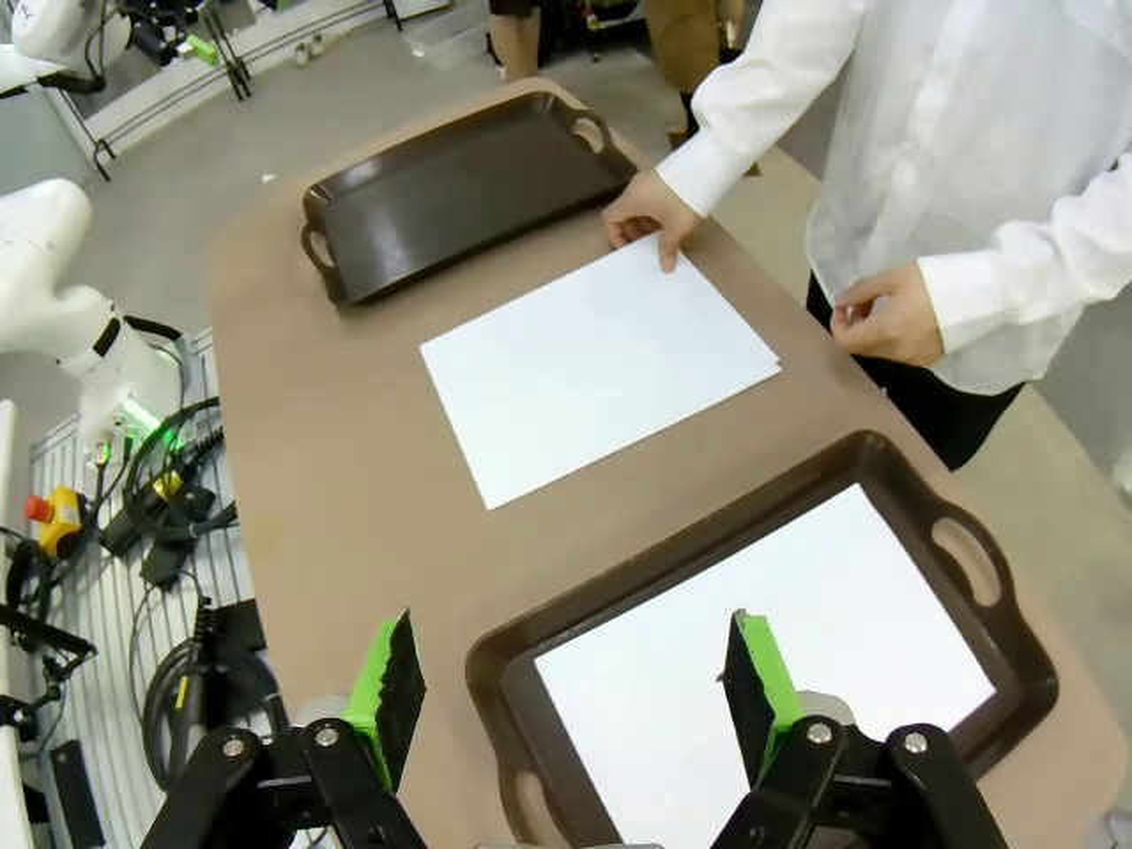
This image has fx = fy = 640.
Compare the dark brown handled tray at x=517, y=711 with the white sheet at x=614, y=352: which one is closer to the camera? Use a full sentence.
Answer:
Looking at the dark brown handled tray at x=517, y=711 and the white sheet at x=614, y=352, what sits nearer the lens is the dark brown handled tray.
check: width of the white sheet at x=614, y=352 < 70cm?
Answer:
yep
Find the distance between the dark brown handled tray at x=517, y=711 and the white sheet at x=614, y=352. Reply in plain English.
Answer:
Straight-line distance, the dark brown handled tray at x=517, y=711 to the white sheet at x=614, y=352: 338mm.
